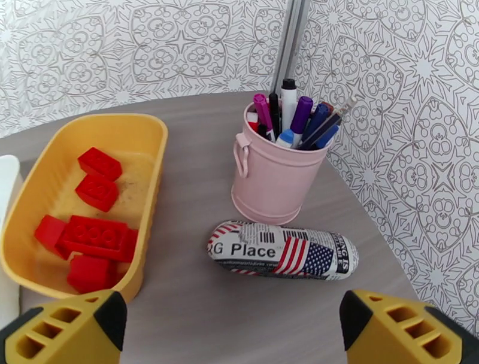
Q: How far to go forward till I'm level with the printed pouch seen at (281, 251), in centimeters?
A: 11.6 centimeters.
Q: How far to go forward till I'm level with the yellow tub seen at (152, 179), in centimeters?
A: 14.8 centimeters.
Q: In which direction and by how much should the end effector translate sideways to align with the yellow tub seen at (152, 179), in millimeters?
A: Left: 82 millimeters.
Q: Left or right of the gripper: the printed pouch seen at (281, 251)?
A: Right.
